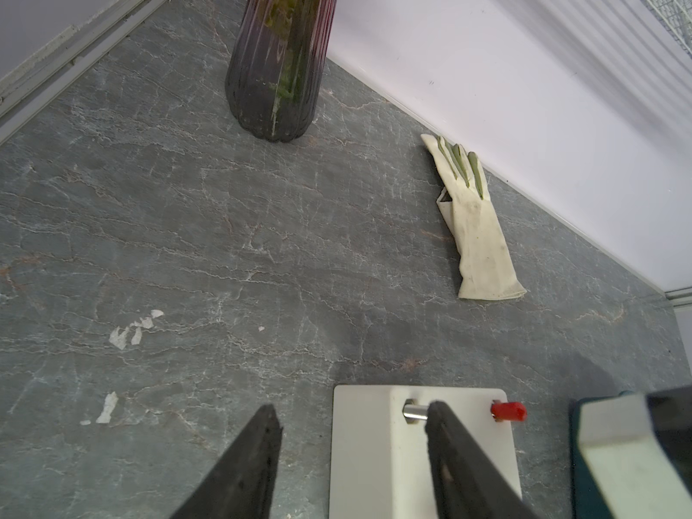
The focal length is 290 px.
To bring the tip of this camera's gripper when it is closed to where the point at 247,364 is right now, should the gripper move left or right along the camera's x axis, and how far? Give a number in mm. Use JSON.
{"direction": "left", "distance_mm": 89}

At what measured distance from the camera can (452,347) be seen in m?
0.36

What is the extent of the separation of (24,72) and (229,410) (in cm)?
34.4

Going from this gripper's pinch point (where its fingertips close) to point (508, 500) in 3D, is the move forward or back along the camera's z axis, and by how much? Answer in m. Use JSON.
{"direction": "back", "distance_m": 0.037}

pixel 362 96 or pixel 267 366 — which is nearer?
pixel 267 366

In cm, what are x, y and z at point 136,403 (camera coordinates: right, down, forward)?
(-15.9, 10.2, 22.3)

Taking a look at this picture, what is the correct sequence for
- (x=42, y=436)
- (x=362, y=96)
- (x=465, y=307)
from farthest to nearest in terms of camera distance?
(x=362, y=96) → (x=465, y=307) → (x=42, y=436)

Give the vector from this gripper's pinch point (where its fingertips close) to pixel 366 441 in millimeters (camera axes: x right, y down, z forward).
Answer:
(14, 73, 115)

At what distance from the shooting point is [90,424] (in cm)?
20.9

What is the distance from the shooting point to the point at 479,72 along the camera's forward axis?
1.437 ft

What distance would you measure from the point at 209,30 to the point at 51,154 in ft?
0.76

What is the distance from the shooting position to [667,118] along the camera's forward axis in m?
0.43

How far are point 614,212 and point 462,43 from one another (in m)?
0.44

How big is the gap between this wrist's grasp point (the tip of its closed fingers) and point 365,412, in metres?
0.14

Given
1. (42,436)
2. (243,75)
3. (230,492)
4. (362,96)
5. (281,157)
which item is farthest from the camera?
(362,96)

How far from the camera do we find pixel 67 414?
0.21 metres

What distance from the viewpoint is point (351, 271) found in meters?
0.34

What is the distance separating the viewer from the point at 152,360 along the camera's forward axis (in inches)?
9.26

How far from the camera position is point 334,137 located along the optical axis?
39.3cm

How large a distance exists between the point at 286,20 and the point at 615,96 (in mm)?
479

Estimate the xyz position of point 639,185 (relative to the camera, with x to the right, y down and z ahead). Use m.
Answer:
(0.522, -0.124, 0.514)

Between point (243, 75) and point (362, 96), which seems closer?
point (243, 75)

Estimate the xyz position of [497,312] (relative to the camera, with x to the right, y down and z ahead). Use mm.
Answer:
(216, 71, 417)

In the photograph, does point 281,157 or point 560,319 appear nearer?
point 281,157

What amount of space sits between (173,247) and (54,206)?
9.2 centimetres

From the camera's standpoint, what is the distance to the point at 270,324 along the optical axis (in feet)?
0.93

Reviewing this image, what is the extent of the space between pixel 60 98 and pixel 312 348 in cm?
32.0
